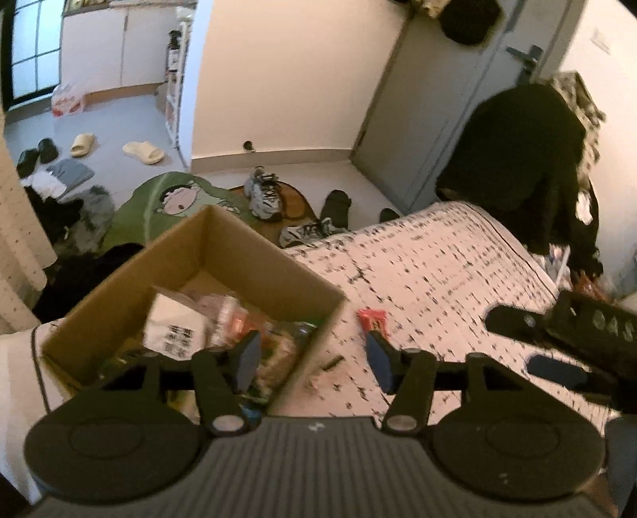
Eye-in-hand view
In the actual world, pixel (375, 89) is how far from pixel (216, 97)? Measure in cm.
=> 83.5 centimetres
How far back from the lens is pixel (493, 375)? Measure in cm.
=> 7.8 centimetres
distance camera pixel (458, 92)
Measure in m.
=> 1.014 metres
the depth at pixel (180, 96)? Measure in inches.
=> 42.7 inches
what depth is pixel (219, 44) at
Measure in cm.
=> 81.2 centimetres
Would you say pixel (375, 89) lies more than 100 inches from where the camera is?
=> no
